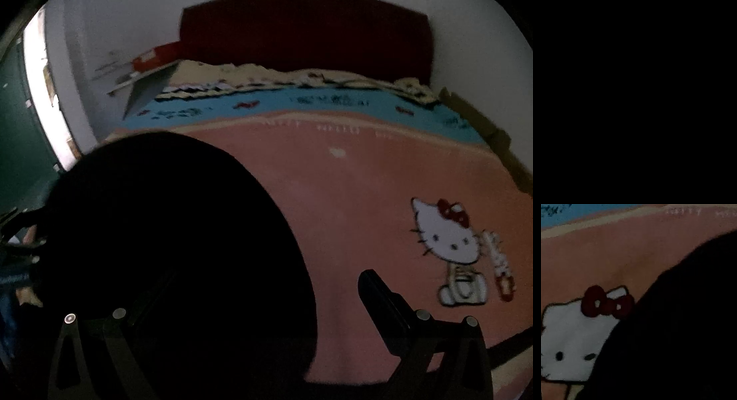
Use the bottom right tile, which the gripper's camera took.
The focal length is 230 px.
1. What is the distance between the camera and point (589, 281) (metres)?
Close to 0.336 metres.
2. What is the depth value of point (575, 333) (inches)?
I'd say 10.6 inches.
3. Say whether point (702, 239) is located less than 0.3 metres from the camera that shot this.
No
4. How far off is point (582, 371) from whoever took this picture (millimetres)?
That's 230 millimetres.
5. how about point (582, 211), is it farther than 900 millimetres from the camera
No
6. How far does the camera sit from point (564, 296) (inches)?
It's 12.4 inches away.
